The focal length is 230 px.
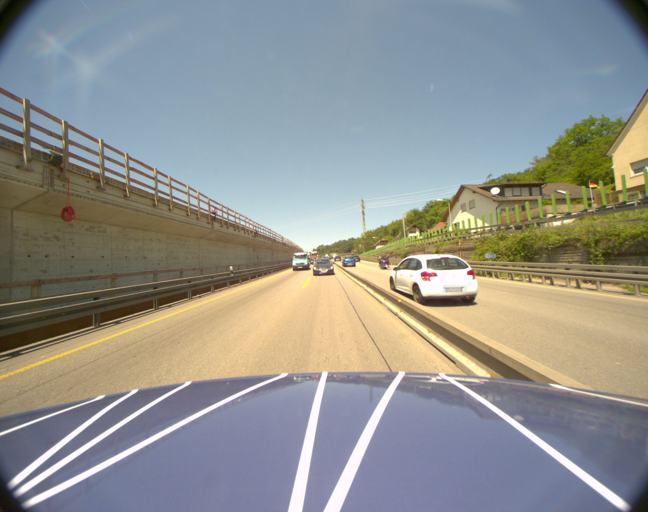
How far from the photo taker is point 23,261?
7.05 m

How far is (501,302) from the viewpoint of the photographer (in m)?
4.79

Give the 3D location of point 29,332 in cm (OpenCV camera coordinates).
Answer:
(-557, 139, 429)

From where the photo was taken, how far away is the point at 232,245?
2275 cm

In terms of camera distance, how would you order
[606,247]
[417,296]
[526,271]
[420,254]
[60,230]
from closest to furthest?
1. [417,296]
2. [60,230]
3. [606,247]
4. [526,271]
5. [420,254]

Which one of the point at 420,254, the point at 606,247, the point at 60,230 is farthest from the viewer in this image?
the point at 420,254

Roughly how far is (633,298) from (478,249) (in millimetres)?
8839

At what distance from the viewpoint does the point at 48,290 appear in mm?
7626

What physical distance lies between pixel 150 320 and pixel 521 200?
40.2 meters

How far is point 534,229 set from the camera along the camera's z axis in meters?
12.1

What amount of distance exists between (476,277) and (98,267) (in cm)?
1342

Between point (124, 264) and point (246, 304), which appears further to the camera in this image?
point (124, 264)

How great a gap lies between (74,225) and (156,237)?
4.12m

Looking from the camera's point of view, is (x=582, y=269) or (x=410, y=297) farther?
(x=582, y=269)

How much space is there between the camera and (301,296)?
383 inches

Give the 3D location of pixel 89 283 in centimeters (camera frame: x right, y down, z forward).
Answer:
(-778, 82, 749)

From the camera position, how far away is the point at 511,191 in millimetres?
31247

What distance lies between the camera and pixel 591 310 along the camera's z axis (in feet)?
20.2

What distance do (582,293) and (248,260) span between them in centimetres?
2681

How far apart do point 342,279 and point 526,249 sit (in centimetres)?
1075

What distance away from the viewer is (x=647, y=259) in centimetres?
783

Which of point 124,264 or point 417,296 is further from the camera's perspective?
point 124,264

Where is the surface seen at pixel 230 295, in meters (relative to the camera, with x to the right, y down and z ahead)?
(-4.60, 1.79, 11.06)
